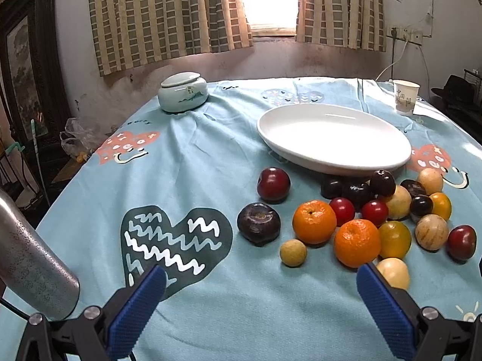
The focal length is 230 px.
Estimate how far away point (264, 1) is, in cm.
85.6
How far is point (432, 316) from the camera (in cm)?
5.8
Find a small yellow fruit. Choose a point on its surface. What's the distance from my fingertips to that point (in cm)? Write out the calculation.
Where the fingertips would meet: at (259, 257), depth ≈ 13.1 cm
Small yellow fruit: at (293, 251), depth ≈ 20.6 cm
Ahead = object depth − fingertip depth = 20.6 − 13.1 = 7.5 cm
Right of the fingertips ≈ 3.0 cm
Down from the fingertips ≈ 1.5 cm
Straight-line distance = √(ahead² + right² + down²) = √(7.5² + 3.0² + 1.5²) = 8.2 cm
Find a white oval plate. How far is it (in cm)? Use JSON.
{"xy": [337, 140], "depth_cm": 38.0}
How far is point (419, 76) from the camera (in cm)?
101.3
